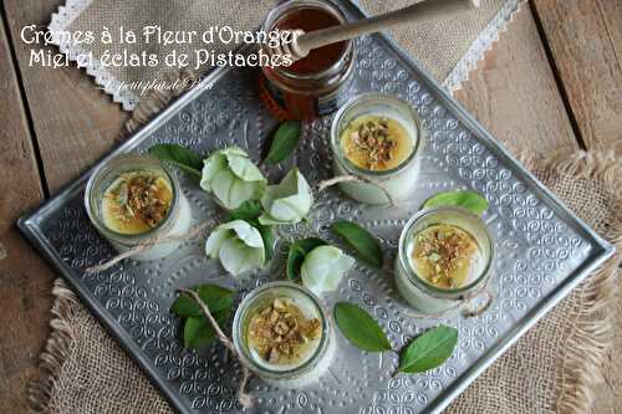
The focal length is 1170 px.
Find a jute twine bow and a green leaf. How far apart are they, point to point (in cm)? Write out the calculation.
Jute twine bow: pixel (228, 346), depth ~ 87.2 cm
Green leaf: pixel (458, 200), depth ~ 91.4 cm
Difference across the image ~ 20.8 cm
Depth difference = 91.4 - 87.2 = 4.2 cm
Total distance = sqrt(difference across the image**2 + depth difference**2) = sqrt(20.8**2 + 4.2**2) = 21.2 cm
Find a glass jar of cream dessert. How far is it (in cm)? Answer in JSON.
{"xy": [377, 147], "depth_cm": 90.9}
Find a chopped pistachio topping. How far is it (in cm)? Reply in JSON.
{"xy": [283, 332], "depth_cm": 87.4}
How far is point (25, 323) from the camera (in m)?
0.932
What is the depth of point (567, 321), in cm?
91.2
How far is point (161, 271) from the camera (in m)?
0.924
